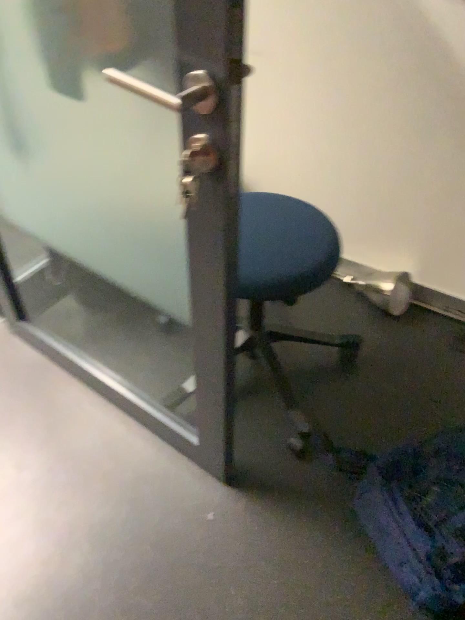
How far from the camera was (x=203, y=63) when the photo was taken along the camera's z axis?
735mm

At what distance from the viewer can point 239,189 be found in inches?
33.5

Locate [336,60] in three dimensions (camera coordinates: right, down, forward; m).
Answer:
(0.32, -0.73, 1.56)

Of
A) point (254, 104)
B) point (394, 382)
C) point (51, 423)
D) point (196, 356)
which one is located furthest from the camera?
point (254, 104)

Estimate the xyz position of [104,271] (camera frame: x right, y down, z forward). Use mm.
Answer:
(-303, -77, 1233)

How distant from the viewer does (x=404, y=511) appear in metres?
1.15

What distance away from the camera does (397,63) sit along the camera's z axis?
4.83 feet

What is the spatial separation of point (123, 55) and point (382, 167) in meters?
1.09

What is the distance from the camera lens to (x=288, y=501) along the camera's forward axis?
134 cm

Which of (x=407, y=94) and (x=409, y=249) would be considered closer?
(x=407, y=94)

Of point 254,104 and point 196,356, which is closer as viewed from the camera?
point 196,356

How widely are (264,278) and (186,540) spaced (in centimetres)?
66

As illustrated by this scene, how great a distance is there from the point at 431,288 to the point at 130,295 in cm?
107

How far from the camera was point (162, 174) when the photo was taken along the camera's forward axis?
2.88 feet

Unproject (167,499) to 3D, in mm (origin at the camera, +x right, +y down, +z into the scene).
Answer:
(-166, 503, 1332)

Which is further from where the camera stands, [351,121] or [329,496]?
[351,121]

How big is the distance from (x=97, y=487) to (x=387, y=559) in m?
0.74

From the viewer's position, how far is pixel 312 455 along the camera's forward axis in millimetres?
1426

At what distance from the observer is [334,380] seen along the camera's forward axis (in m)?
1.63

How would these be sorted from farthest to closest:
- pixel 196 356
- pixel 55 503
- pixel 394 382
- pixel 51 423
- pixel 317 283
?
pixel 394 382
pixel 51 423
pixel 55 503
pixel 317 283
pixel 196 356

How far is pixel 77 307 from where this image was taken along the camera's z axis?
1.85m

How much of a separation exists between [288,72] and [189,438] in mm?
1183

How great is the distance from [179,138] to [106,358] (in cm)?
105
